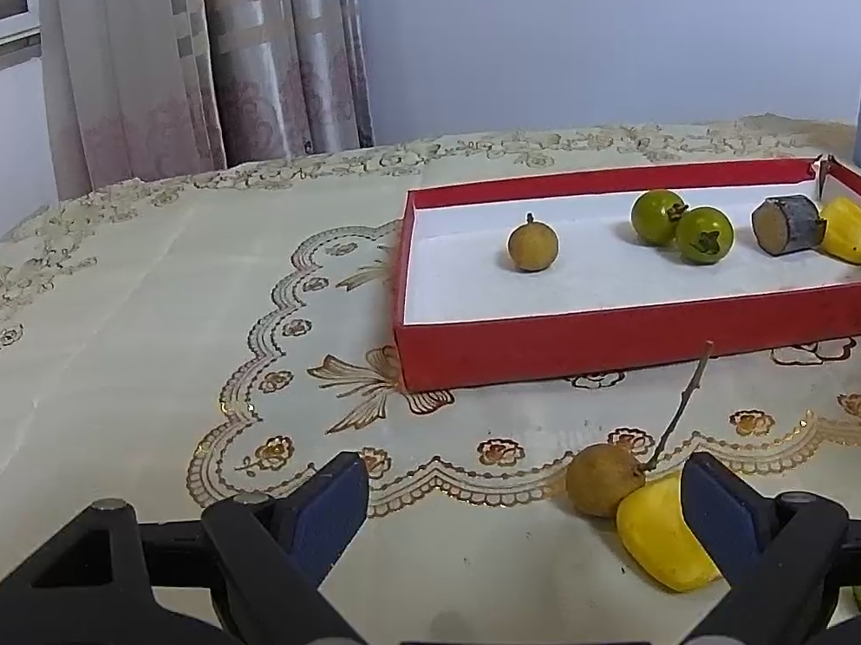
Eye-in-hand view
width of the small brown stemmed fruit seen at 606,472 in inches? Digits only.
1.1
Measure how far the red tray seen at 466,328 and the small brown stemmed fruit seen at 606,472 are from each other. Use inches. Digits only.
3.7
